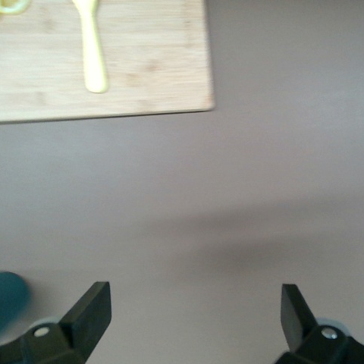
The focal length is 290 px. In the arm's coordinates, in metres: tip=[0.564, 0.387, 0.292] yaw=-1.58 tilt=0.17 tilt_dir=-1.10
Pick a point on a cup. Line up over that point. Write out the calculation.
Cup: at (1, 299)
Going straight down, the gripper lands at: (182, 214)
Gap right in the image: about -0.230 m
Gap up in the image: about -0.092 m
Image right, in the arm's axes = (cos(yaw), sin(yaw)) = (cos(-1.58), sin(-1.58)) = (-0.009, -1.000)
Image up, in the arm's axes = (-sin(yaw), cos(yaw)) = (1.000, -0.009)
Move = gap right * image right + gap up * image up = -0.230 * (-0.009, -1.000) + (-0.092) * (1.000, -0.009) = (-0.090, 0.231) m
New position = tip + move = (0.564, 0.387) + (-0.090, 0.231) = (0.474, 0.618) m
Distance to move = sqrt((-0.090)^2 + 0.231^2) = 0.248 m
Lined up already (within 0.02 m)? 0.248 >= 0.02, so no
